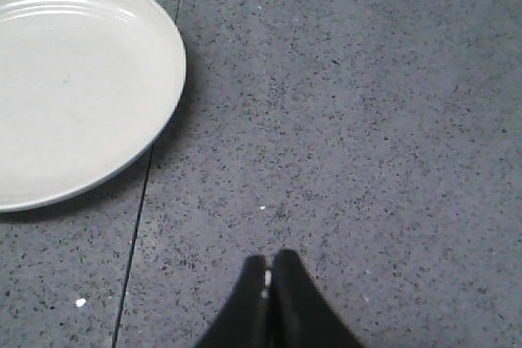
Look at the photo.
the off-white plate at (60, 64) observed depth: 0.366m
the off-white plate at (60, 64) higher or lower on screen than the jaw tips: higher
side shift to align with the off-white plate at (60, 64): 0.151m left
